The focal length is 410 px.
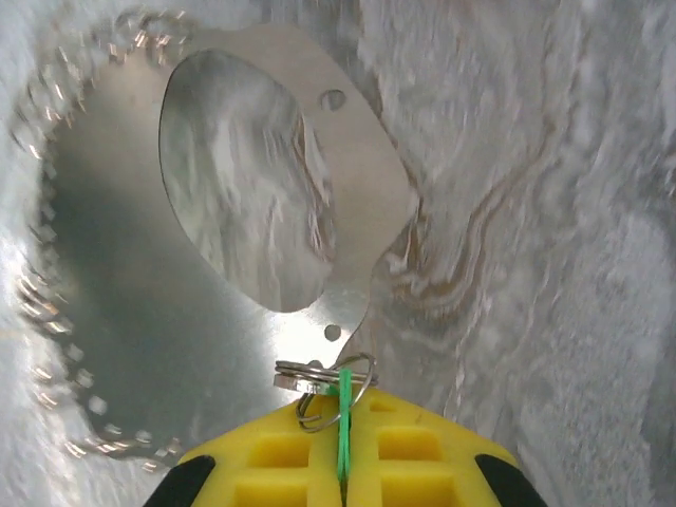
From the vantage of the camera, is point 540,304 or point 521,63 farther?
point 521,63

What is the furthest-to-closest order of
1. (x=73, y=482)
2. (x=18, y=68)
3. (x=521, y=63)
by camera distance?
(x=521, y=63)
(x=18, y=68)
(x=73, y=482)

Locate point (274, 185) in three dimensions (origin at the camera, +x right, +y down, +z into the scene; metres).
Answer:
(-0.028, -0.029, 0.175)

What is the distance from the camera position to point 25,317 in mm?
149

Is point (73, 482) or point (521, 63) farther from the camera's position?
point (521, 63)

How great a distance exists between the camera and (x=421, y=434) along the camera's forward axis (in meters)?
0.071

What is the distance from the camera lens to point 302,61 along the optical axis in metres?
0.192

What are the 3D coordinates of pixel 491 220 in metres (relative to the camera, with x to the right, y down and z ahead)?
(0.069, -0.015, 0.186)

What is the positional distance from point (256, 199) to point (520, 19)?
172mm

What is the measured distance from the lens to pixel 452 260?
178mm

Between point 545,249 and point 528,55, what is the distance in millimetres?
105

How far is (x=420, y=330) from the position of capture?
169 millimetres

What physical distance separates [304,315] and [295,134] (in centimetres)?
8.0

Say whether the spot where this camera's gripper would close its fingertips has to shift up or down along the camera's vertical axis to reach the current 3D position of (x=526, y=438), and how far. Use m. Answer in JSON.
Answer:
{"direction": "down", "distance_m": 0.039}

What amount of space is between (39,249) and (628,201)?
0.853 feet

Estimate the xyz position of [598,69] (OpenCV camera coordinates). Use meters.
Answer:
(0.138, -0.098, 0.217)

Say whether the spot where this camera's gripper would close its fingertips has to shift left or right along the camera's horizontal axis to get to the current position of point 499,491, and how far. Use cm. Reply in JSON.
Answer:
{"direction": "right", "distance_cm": 2.0}

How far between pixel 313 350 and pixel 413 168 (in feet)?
0.301

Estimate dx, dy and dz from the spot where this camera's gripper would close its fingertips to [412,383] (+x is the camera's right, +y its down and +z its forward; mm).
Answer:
(28, 16, 70)

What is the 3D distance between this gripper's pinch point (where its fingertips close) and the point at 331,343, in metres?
0.067

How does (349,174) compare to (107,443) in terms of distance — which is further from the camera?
(349,174)

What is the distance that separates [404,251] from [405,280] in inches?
0.49

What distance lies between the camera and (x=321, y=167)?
180 mm

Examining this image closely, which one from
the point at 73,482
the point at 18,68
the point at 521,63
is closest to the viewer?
the point at 73,482

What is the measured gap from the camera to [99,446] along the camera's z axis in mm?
142

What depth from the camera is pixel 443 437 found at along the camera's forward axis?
6.8 centimetres

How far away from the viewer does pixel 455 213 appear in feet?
0.604
